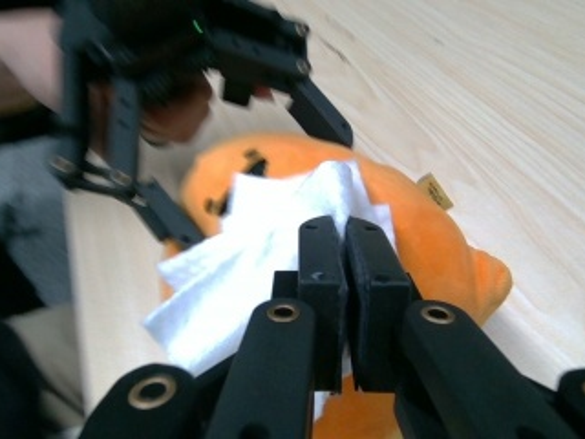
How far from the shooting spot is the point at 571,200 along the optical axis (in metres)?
0.233

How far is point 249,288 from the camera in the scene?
0.098m

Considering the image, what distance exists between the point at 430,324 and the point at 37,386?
0.327m

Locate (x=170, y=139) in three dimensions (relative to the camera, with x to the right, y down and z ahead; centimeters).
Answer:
(-6.7, -4.4, 22.0)

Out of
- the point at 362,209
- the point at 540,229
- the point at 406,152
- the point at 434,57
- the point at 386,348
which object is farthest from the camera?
the point at 434,57

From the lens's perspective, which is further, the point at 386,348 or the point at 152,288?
the point at 152,288

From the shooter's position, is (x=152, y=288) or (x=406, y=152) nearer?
(x=152, y=288)

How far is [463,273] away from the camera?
115 mm

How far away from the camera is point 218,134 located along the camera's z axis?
325 millimetres

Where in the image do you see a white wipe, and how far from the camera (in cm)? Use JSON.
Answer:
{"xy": [264, 255], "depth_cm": 10.2}

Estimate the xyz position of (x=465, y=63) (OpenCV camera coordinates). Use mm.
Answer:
(145, -131, 330)

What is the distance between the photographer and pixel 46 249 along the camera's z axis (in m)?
1.231

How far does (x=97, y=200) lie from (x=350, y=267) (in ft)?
0.876

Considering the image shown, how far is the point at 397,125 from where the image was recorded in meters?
0.298

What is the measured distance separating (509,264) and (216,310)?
0.593ft

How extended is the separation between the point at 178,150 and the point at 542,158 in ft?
0.863

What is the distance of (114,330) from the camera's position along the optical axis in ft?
0.757

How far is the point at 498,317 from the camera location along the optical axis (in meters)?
0.199
